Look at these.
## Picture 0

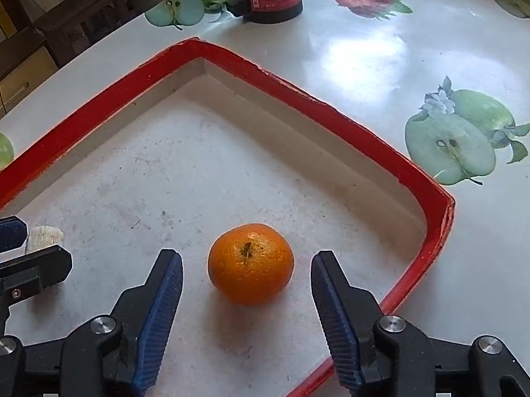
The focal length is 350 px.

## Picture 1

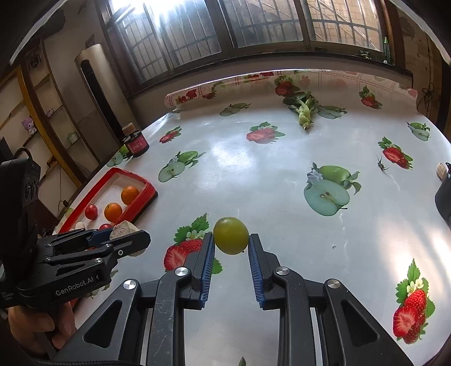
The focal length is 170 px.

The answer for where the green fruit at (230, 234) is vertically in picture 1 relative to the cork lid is down.
